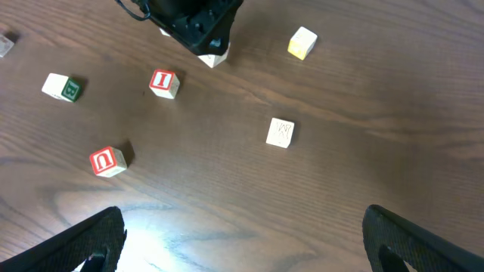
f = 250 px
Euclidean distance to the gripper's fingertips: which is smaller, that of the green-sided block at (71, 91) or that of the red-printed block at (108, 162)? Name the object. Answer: red-printed block
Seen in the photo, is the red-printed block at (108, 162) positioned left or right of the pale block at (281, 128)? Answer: left
